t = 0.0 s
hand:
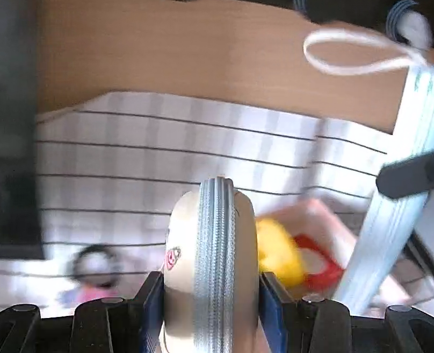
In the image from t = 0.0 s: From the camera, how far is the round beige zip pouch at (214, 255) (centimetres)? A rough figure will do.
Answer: 12
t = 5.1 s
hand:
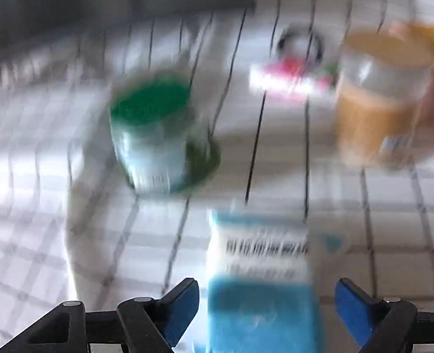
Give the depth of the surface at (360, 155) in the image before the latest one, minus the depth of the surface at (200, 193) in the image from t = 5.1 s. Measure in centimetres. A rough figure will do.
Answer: 28
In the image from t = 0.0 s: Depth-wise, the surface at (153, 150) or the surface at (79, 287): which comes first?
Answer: surface at (79, 287)
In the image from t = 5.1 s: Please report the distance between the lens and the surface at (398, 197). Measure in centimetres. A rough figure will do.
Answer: 23
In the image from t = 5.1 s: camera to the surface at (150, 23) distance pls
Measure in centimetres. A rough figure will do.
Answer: 35
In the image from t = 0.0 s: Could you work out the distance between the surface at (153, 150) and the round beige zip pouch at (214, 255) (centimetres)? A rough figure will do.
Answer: 37
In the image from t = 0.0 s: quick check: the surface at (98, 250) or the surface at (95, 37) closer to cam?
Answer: surface at (95, 37)
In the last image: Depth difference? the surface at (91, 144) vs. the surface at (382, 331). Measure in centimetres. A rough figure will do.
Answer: 23
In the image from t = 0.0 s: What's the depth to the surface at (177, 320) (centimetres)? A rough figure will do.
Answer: 12
